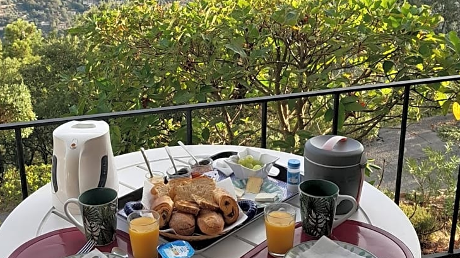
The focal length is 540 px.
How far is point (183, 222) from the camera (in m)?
1.03
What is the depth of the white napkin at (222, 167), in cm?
131.9
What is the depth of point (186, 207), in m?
1.05
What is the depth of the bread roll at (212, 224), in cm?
103.0
